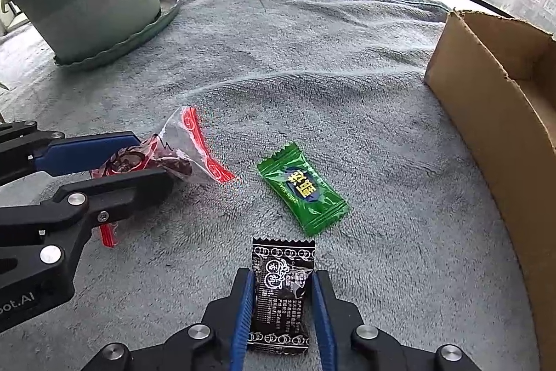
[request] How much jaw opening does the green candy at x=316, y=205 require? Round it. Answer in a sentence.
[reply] It measures about 2 cm.
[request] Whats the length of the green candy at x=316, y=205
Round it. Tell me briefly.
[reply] Maybe 5 cm.
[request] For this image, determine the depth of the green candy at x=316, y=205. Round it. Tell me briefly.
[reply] Estimated at 13 cm.
